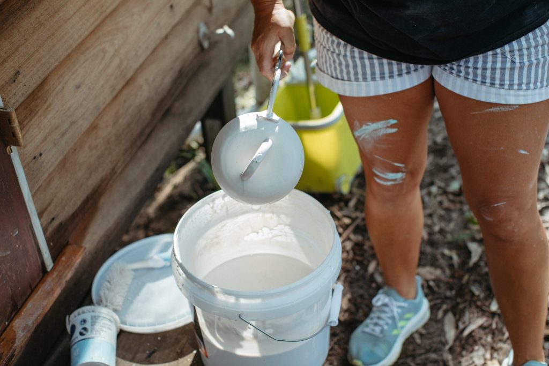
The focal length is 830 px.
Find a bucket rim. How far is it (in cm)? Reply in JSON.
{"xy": [257, 292], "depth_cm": 153.4}
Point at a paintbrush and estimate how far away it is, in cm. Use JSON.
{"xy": [126, 277], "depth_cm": 195.0}
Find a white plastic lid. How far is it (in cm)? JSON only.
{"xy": [147, 290], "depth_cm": 194.3}
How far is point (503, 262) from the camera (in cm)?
167.3
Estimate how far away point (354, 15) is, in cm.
156.8
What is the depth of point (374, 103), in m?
1.657
